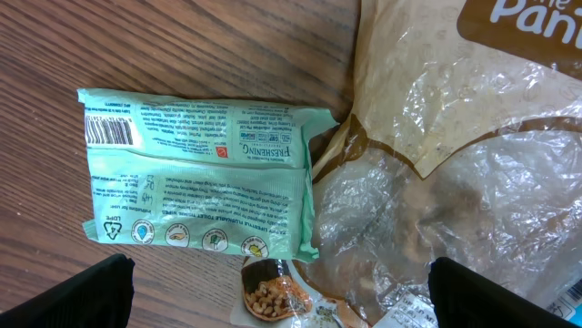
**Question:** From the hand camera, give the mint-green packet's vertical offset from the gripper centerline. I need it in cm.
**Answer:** Up 1.6 cm.

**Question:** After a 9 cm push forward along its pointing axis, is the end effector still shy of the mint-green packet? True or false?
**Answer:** False.

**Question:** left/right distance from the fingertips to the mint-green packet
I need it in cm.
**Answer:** Left 3.9 cm.

